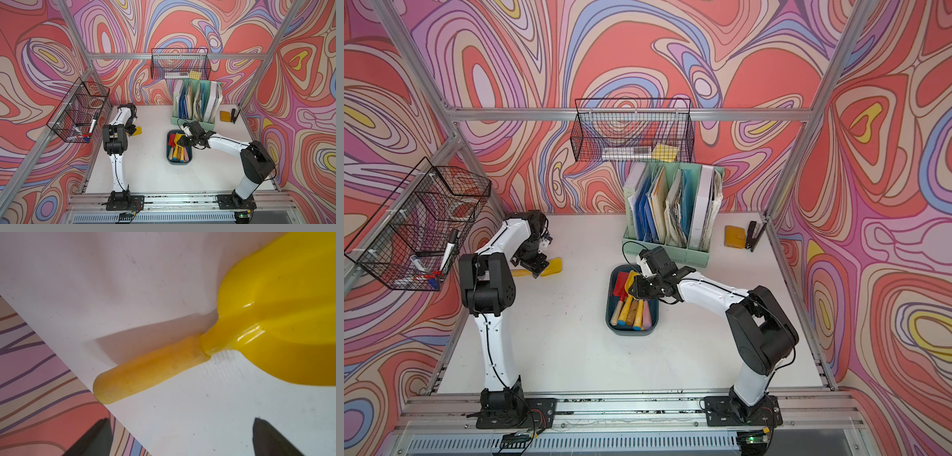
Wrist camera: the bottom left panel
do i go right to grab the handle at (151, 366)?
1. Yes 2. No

2.

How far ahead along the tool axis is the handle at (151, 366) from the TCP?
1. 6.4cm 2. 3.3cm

2.

